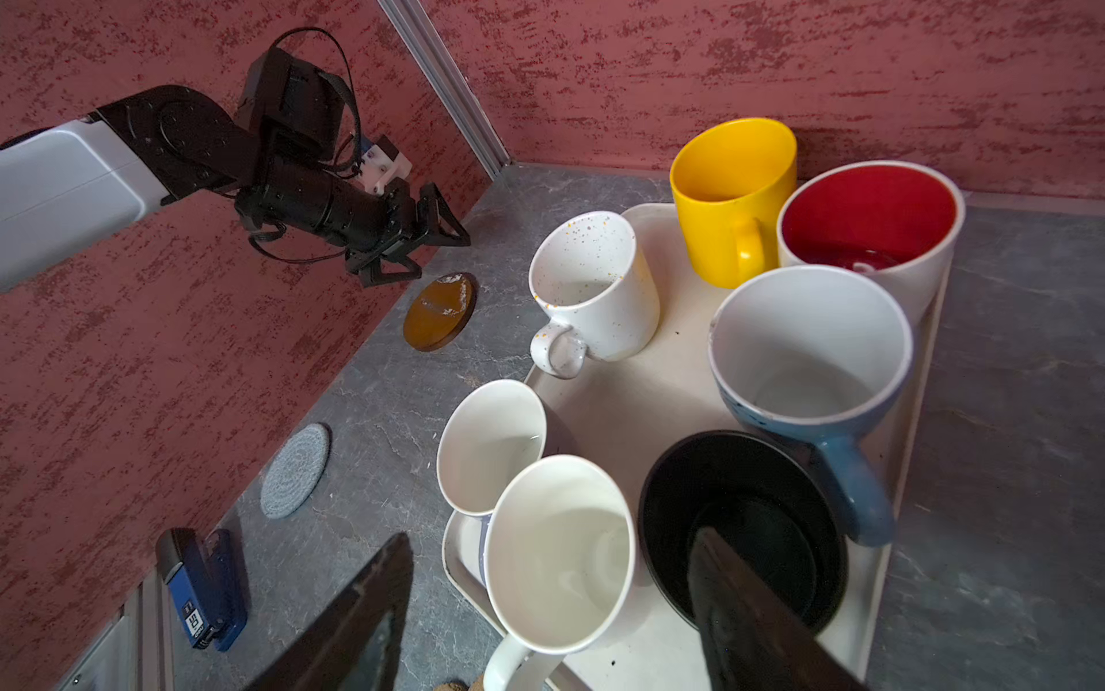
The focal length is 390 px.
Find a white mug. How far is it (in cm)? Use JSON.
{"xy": [577, 267], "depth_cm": 34.9}
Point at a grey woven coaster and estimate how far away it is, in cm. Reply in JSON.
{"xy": [297, 466], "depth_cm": 48.1}
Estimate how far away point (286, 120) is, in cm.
32.9
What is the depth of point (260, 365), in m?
0.540
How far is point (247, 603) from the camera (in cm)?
41.1
